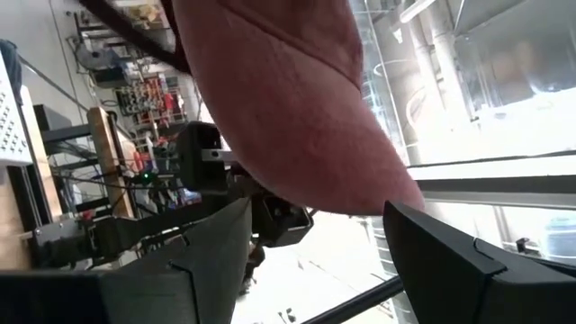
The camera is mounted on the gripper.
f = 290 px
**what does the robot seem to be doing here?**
it seems to be picking up or moving a soft fabric item, probably a hat.

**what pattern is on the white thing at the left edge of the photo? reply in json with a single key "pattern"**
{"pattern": "small dark dots"}

**What's the camera depth reading for the spot at pixel x=468, y=130, in m? Return JSON.**
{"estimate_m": 2.31}

**Which sits closer to the camera, the spot at pixel x=558, y=93 or the spot at pixel x=201, y=27, in this frame? Return JSON.**
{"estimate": "spot at pixel x=201, y=27"}

**Tell me the distance from the viewpoint to the lifted maroon hat at x=288, y=100. Use m. Return JSON.**
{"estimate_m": 0.12}

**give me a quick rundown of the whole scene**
a black gripper is in the foreground with a soft, reddish-maroon item that looks like a hat hanging in front of it. behind that there's a black robot arm and a cluttered workshop or lab area with lots of gear on the left. the right side is very bright, with pale surfaces and metal framing, and the whole view looks tilted.

